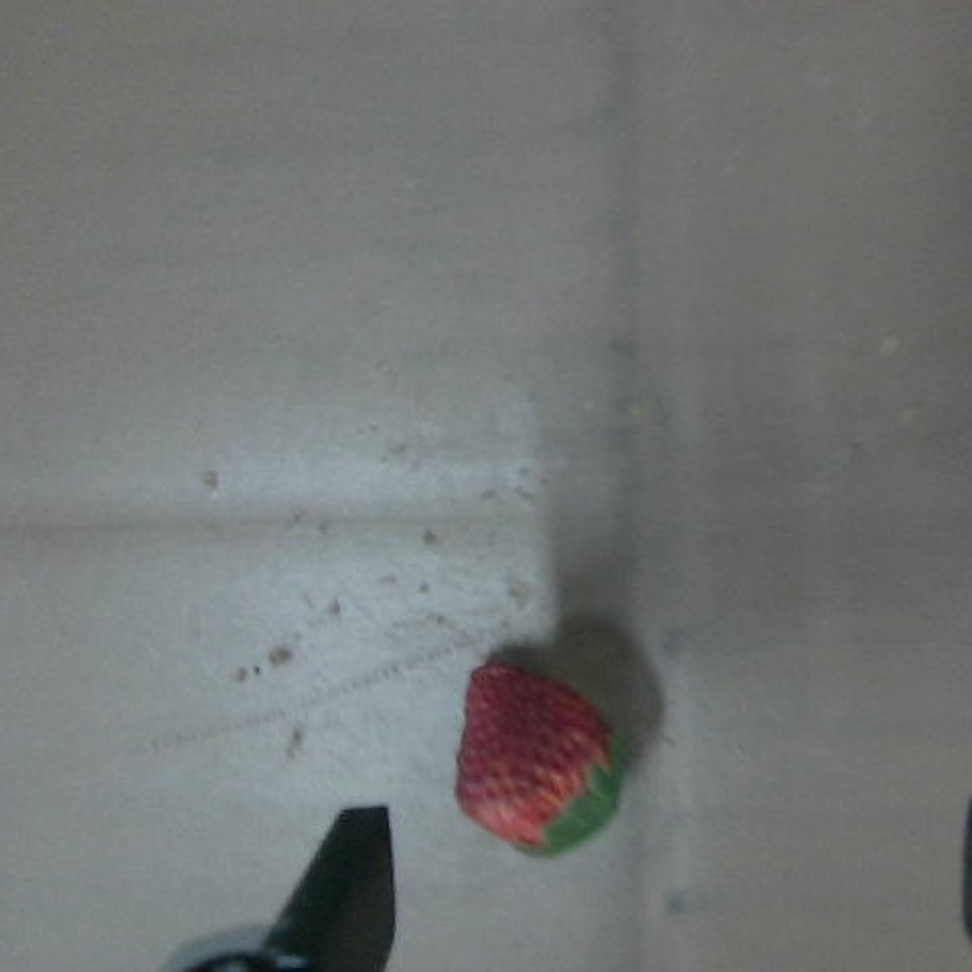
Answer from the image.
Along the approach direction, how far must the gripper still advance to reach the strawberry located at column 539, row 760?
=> 1.4 cm.
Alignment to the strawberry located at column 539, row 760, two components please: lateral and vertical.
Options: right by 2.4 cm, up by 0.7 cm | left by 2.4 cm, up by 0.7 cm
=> left by 2.4 cm, up by 0.7 cm
